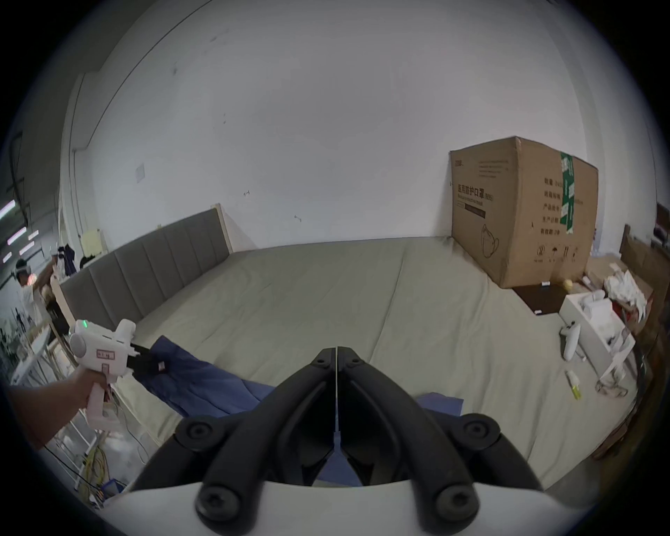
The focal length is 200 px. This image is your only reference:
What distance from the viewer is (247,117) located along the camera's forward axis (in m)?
0.93

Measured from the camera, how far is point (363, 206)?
1.08 metres

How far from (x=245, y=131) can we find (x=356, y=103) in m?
0.70

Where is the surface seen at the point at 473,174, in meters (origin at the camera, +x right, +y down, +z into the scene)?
(0.597, -0.407, 0.659)

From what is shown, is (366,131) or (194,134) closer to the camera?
(366,131)

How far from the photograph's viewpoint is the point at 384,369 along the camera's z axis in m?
0.36

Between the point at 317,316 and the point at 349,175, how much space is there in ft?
2.67

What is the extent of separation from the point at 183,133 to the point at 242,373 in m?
1.75

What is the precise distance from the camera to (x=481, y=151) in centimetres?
53.6

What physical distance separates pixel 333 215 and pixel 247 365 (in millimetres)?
935

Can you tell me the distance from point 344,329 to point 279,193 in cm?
96.5

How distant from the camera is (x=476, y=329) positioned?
15.77 inches

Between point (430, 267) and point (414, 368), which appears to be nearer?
point (414, 368)

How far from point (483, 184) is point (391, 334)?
0.67 metres

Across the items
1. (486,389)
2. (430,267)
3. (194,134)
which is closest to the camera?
(486,389)

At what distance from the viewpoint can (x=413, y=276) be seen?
27.03 inches

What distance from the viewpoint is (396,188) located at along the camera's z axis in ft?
3.29

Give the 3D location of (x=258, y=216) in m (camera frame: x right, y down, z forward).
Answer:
(-0.508, -0.344, 1.225)

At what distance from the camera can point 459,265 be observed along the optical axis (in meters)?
0.71

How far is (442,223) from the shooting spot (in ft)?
3.39

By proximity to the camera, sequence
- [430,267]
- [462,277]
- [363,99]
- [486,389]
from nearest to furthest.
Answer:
[486,389] < [462,277] < [430,267] < [363,99]

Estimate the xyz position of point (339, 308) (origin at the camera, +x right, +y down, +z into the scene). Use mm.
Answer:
(12, 118, 576)
